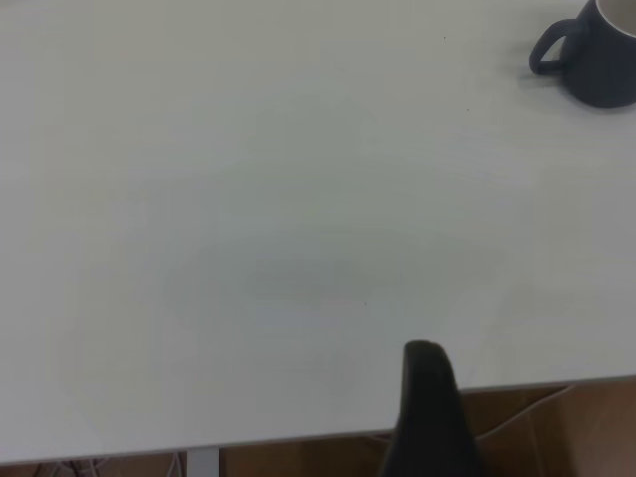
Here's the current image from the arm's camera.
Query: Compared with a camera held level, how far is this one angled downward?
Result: 64 deg
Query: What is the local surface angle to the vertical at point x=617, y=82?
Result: 6 deg
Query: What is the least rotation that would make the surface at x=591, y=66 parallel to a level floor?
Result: 84 deg
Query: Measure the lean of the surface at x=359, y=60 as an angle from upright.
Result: 90 deg
